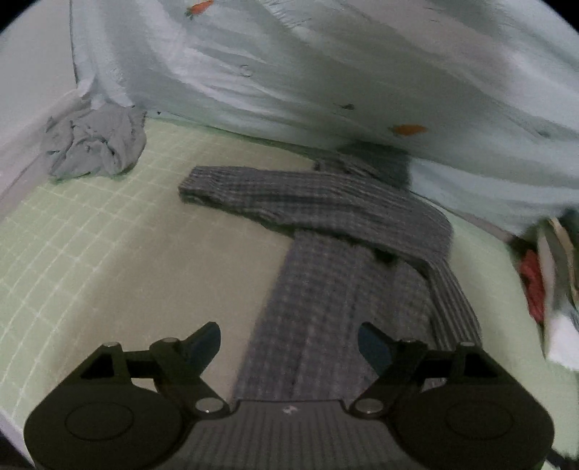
Given the grey checked shirt at pixel (325, 202) and pixel (312, 338), the farther one from the lens is the grey checked shirt at pixel (325, 202).
Looking through the camera, the crumpled grey garment at pixel (94, 144) is about 39.6 cm away.
From the camera's viewpoint, the closer of the green gridded sheet at pixel (108, 253) and pixel (361, 178) is the green gridded sheet at pixel (108, 253).
